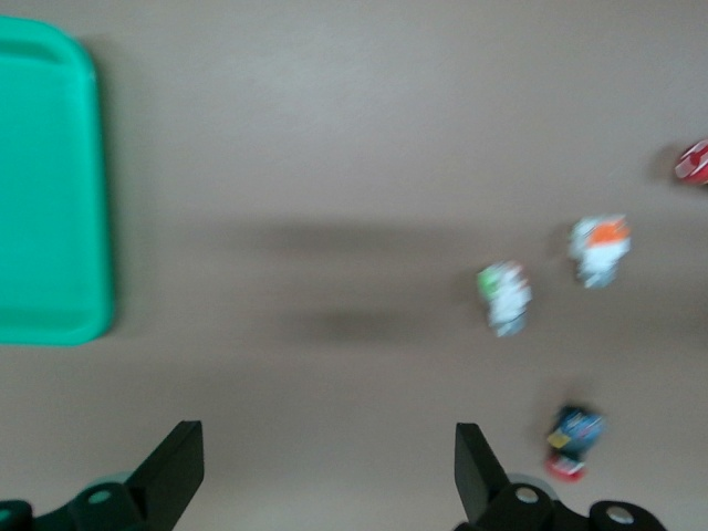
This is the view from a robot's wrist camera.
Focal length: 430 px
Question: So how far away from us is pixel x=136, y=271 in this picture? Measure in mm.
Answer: Around 402 mm.

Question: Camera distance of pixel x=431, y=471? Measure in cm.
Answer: Around 49.5 cm.

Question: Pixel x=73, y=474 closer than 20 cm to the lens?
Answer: No.

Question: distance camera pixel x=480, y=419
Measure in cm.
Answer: Around 47.7 cm.

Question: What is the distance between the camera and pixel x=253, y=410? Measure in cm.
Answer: Around 45.5 cm.

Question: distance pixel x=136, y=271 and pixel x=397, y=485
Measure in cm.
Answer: Around 36.9 cm.

